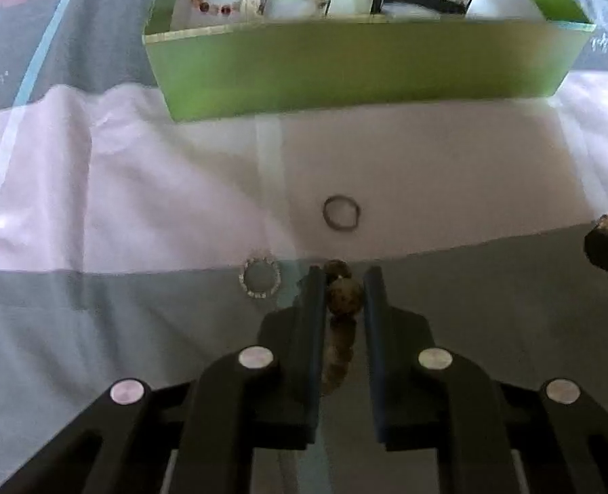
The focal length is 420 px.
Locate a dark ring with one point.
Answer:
(343, 211)

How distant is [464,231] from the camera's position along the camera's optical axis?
0.220 meters

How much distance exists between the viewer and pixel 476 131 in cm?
24.3

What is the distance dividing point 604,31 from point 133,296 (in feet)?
1.476

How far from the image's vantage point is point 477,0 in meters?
0.294

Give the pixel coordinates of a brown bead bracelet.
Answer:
(343, 299)

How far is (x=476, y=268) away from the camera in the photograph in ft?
0.695

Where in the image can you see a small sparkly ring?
(260, 278)

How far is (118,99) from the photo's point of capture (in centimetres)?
25.2

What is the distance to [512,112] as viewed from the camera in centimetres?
24.9

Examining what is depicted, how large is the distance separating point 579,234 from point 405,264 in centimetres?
11.6

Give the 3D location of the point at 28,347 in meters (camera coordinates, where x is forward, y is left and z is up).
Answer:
(0.193, 0.155, -0.063)

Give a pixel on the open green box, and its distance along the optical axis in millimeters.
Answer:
(362, 68), 219 millimeters

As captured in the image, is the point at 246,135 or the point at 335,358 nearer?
the point at 335,358

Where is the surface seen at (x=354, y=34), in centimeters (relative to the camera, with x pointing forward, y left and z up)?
(19.3, -2.5, 10.8)

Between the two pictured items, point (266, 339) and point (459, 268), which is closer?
point (266, 339)

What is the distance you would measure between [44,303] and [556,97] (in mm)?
368

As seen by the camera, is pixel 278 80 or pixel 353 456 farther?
pixel 278 80

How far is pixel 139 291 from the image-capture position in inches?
8.19

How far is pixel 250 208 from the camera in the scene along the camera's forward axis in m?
0.225

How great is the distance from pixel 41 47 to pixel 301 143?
25.3 centimetres
